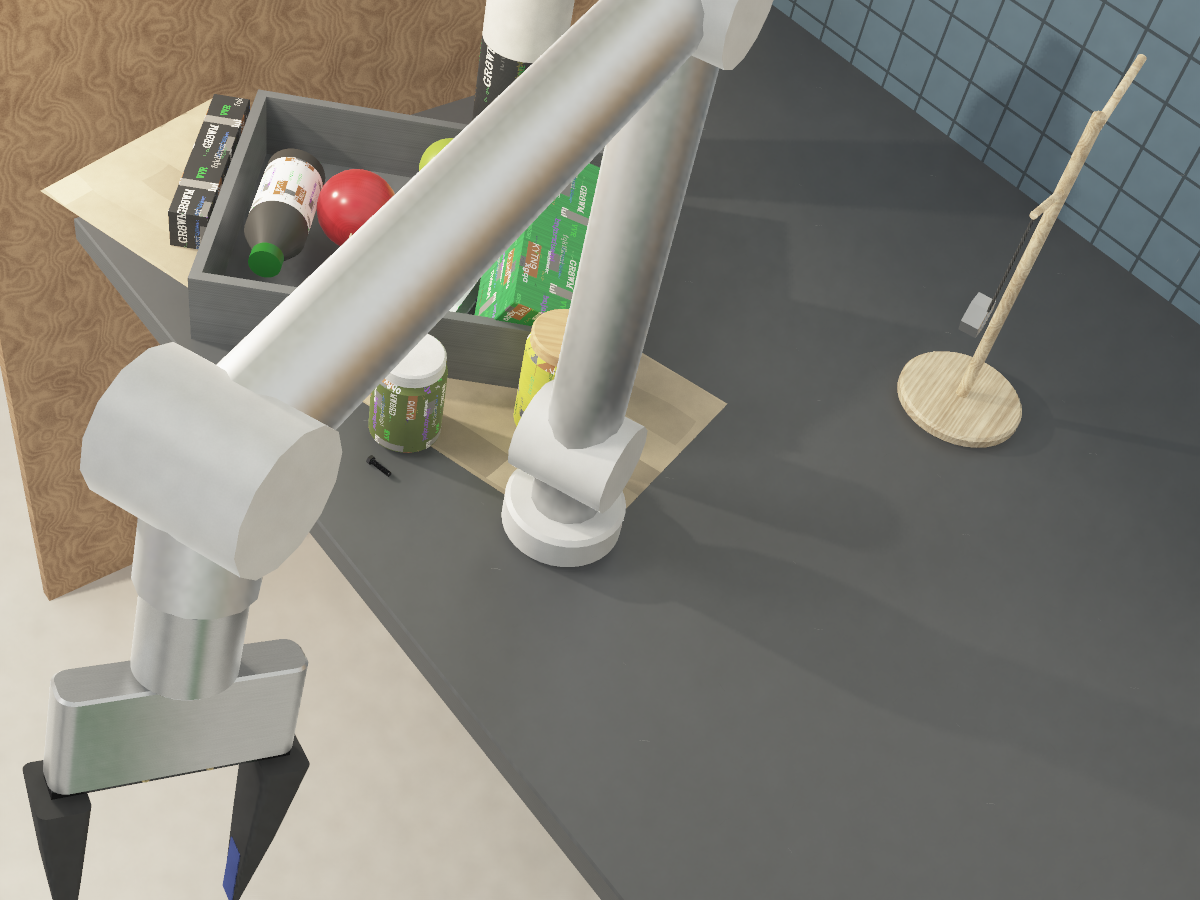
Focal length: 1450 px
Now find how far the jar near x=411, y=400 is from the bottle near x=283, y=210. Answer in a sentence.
The distance is about 0.24 meters.
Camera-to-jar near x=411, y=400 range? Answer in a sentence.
The depth is 1.24 meters.
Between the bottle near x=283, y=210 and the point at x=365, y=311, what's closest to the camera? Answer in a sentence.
That would be the point at x=365, y=311.
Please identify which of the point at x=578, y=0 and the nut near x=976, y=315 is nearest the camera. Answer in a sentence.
It's the nut near x=976, y=315.
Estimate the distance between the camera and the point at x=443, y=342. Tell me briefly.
About 1.34 meters.
